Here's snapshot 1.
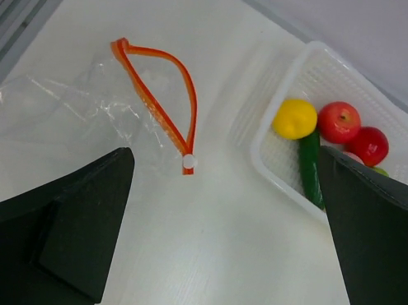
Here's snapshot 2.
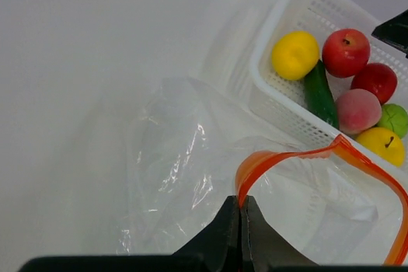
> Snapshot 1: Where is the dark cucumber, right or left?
Right.
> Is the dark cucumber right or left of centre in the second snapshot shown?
Right.
